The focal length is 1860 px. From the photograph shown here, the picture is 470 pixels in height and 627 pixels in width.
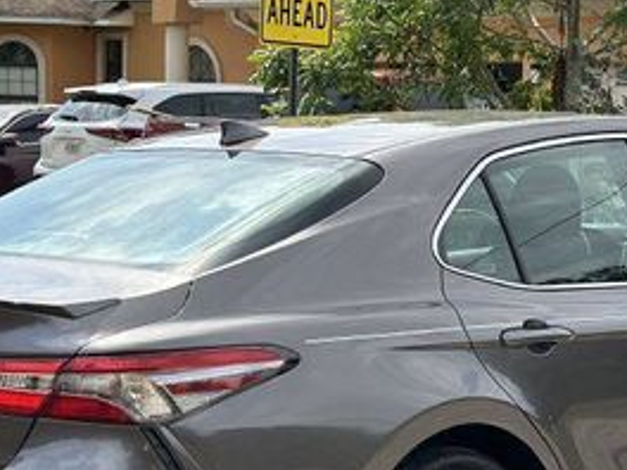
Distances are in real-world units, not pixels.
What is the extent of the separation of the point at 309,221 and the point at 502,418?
737 mm

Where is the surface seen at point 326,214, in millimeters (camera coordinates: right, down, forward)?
(35, -54, 4974)

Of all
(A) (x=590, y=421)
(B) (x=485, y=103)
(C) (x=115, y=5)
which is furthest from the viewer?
(C) (x=115, y=5)

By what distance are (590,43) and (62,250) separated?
10.8m

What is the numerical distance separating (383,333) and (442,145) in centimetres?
79

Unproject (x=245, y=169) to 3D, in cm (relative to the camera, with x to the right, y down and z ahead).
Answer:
(-19, -19, 538)

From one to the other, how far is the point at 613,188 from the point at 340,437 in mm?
1545

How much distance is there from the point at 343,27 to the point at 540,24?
7.50 feet

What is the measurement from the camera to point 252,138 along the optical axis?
563 cm

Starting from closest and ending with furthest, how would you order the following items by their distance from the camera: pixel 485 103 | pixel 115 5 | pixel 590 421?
pixel 590 421 → pixel 485 103 → pixel 115 5

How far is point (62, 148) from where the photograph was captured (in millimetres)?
21376

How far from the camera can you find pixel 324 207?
4995mm

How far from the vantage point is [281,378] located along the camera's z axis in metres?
4.53

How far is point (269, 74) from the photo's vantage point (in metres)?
15.4

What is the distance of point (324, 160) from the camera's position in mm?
5275

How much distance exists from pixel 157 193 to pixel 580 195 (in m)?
1.27

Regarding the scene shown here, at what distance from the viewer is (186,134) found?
603 cm

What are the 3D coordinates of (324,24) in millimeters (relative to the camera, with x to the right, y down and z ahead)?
(65, -1234, 11010)

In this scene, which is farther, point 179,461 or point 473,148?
point 473,148

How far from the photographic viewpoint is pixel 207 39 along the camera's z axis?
114 feet

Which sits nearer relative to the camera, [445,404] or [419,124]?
[445,404]

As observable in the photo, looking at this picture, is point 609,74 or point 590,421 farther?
point 609,74

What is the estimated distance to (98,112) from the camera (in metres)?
21.9
